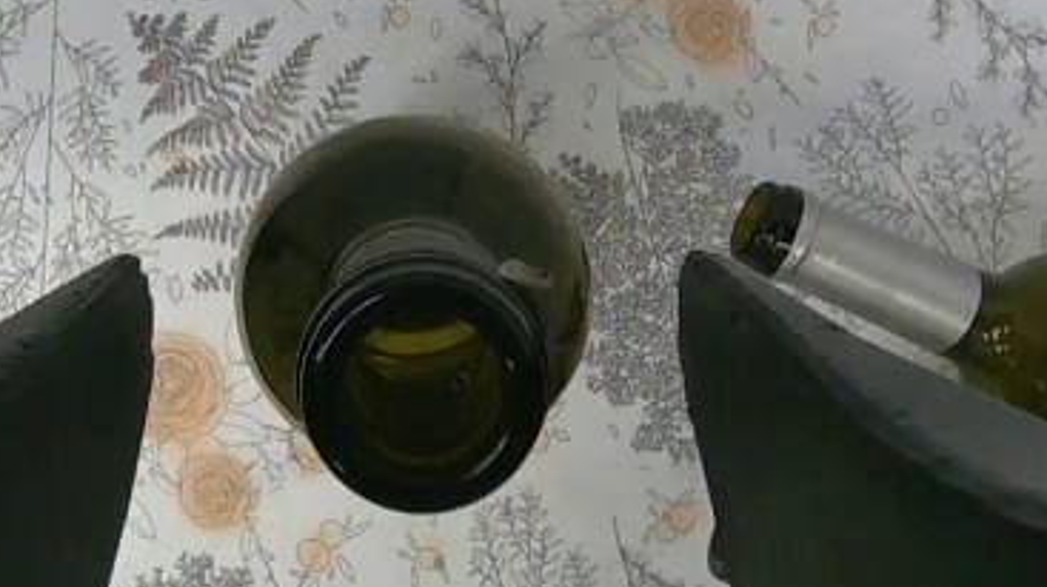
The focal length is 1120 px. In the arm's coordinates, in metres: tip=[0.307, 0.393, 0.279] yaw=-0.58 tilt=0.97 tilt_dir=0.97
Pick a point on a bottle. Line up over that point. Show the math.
Bottle: pixel (415, 257)
Where the gripper would land: (408, 285)
Error right in the image ~ 0.001 m
Error up in the image ~ 0.004 m
Image right, in the arm's axes = (cos(yaw), sin(yaw)) = (cos(-0.58), sin(-0.58)) = (0.836, -0.548)
Image up, in the arm's axes = (-sin(yaw), cos(yaw)) = (0.548, 0.836)
Move = error right * image right + error up * image up = 0.001 * (0.836, -0.548) + 0.004 * (0.548, 0.836) = (0.003, 0.003) m
Target = tip + move = (0.307, 0.393) + (0.003, 0.003) = (0.310, 0.396) m
Length of the move = sqrt(0.003**2 + 0.003**2) = 0.004 m
Lined up before moving (within 0.02 m)? 0.004 < 0.02, so yes
